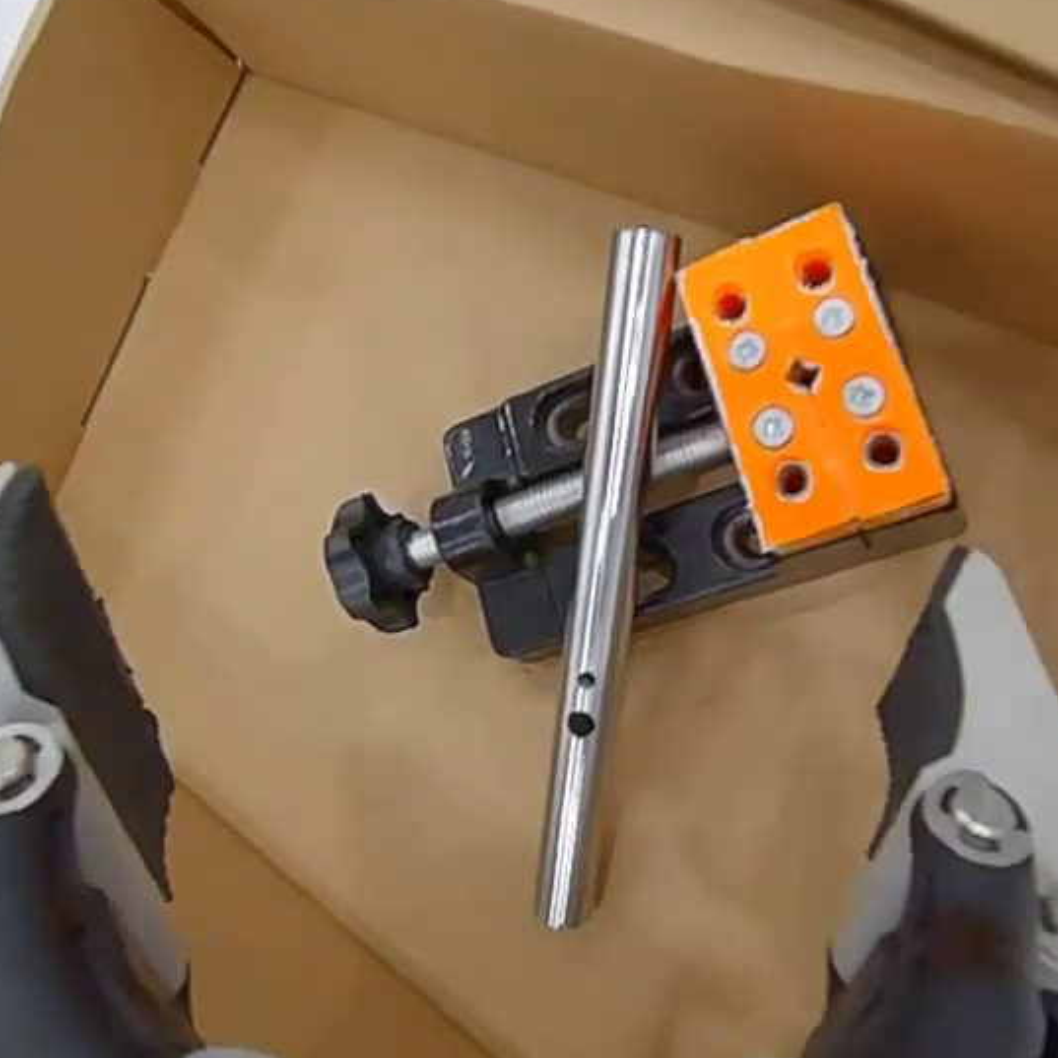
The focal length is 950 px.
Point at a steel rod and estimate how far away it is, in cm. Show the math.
Pixel: (601, 572)
Edges: (563, 929), (645, 227)
Span in pixels = sqrt((645 - 563)^2 + (929 - 227)^2) = 707 px
True span ≈ 14.6 cm
Distance = focal length * true span / span in pixels = 950 * 14.6 / 707 = 19.6 cm
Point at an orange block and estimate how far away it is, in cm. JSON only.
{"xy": [818, 375], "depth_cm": 16.0}
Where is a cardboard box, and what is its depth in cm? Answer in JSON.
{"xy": [207, 255], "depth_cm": 29.3}
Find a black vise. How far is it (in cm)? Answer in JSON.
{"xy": [503, 605], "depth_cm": 21.5}
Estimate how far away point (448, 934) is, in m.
0.230
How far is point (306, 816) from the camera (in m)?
0.251
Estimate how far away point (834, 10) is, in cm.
15.4
